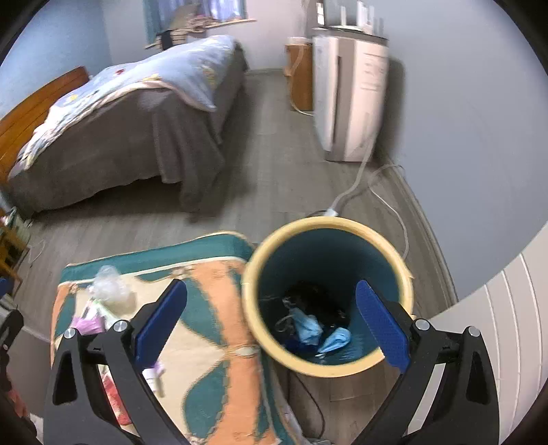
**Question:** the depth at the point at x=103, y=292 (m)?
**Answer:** ~0.283 meters

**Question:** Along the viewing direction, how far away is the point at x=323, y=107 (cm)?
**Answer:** ~79.5 centimeters

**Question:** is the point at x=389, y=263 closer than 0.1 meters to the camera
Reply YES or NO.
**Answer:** NO

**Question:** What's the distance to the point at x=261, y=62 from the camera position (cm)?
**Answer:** ~229.5 centimeters

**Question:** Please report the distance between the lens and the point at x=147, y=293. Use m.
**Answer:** ~0.322 meters

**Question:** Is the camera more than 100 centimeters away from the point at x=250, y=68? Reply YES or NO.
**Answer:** YES

